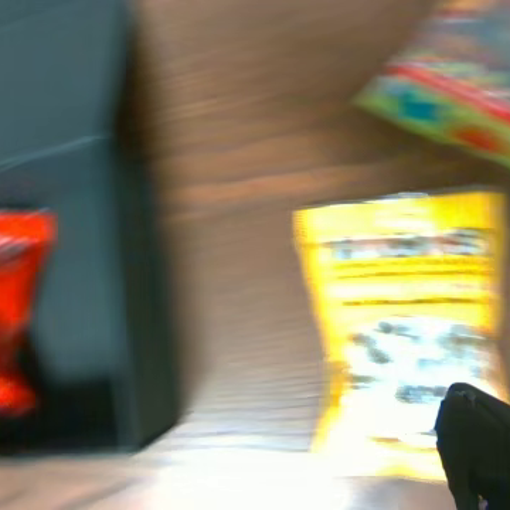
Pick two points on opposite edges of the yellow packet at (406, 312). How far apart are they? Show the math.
Physical size: about 16.7 cm
Edge pixels: (397, 194), (420, 478)
Apparent size = sqrt((420 - 397)^2 + (478 - 194)^2) = 285 px
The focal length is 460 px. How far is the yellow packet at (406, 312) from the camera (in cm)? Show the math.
Distance from the camera = focal length * physical size / apparent size = 460 * 16.7 / 285 = 27.0 cm
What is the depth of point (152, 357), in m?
0.285
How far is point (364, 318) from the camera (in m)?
0.264
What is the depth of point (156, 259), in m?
0.324
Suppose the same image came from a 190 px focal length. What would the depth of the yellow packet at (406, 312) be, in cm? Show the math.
Distance from the camera = focal length * physical size / apparent size = 190 * 16.7 / 285 = 11.1 cm
